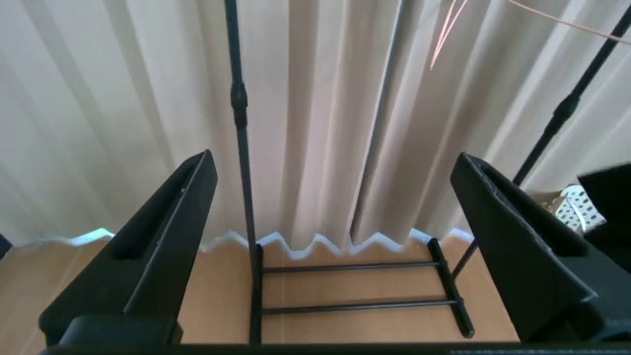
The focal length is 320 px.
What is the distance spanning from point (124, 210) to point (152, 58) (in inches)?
27.50

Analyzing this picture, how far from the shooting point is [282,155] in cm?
106.3

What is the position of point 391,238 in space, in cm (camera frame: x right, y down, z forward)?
(34.1, 26.3, 138.1)

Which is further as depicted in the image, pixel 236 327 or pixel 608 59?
pixel 236 327

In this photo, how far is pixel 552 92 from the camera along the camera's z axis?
95.9 centimetres

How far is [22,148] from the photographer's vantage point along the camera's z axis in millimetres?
1000

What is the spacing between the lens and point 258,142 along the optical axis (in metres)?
0.996

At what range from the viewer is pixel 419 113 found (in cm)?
97.8

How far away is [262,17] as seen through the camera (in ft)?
2.446

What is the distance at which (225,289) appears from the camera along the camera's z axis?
1230 millimetres

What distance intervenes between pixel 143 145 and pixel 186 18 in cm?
44.9

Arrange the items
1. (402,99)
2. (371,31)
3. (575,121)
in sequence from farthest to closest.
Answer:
1. (575,121)
2. (402,99)
3. (371,31)

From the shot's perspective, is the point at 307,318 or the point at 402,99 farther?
the point at 307,318

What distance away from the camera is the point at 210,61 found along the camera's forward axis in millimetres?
832

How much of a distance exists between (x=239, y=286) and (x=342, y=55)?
917 mm

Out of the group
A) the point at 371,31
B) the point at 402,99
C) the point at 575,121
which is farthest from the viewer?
the point at 575,121

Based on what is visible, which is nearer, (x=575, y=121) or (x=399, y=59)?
(x=399, y=59)

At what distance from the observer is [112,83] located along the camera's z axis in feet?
2.832

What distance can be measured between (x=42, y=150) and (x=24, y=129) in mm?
82

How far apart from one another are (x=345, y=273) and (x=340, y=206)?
11.66 inches

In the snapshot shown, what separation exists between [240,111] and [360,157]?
467 mm

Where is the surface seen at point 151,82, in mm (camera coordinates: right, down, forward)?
(-423, -248, 842)

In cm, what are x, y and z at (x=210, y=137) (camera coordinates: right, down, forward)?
(-32.3, -12.5, 101.9)
